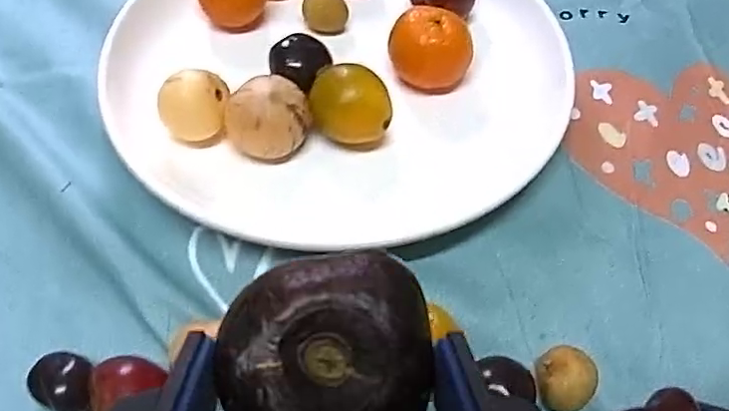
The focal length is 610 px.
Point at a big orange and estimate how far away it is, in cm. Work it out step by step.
Pixel: (430, 40)
Endpoints: (430, 6), (430, 92)
Span in pixels = 92 - 6 = 86 px
Physical span ≈ 4.5 cm
Depth = focal length × physical span / span in pixels = 610 × 4.5 / 86 = 31.9 cm
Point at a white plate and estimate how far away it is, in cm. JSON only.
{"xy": [458, 153], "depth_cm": 30.3}
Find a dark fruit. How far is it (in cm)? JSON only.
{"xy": [325, 350], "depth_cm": 11.1}
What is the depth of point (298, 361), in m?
0.110
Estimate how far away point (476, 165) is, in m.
0.297
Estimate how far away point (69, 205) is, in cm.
28.5
